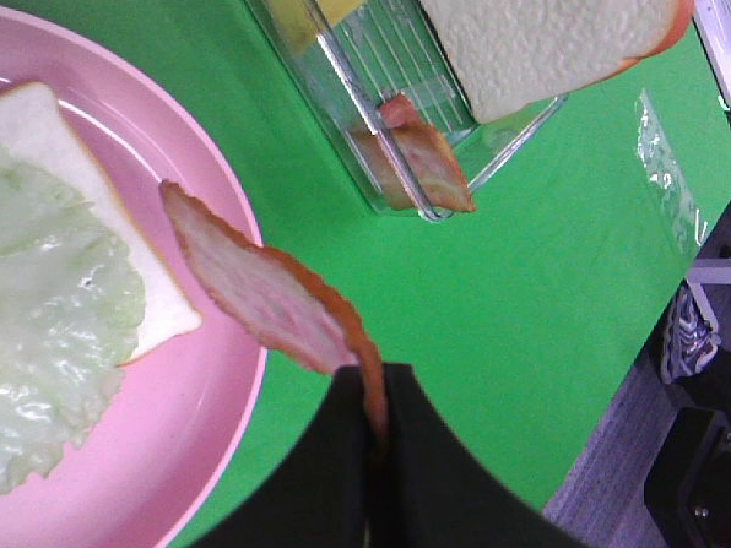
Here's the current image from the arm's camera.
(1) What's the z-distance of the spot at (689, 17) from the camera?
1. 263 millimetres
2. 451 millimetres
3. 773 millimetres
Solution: 1. 263 millimetres
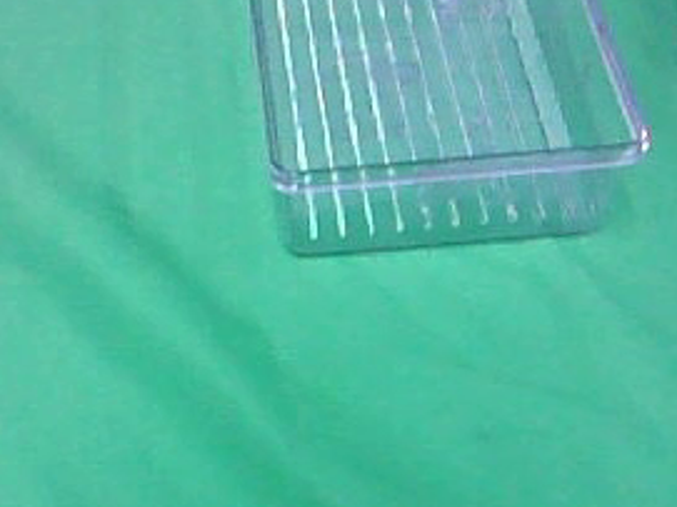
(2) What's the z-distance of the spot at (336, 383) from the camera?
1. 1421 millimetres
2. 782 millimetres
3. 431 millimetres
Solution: 3. 431 millimetres
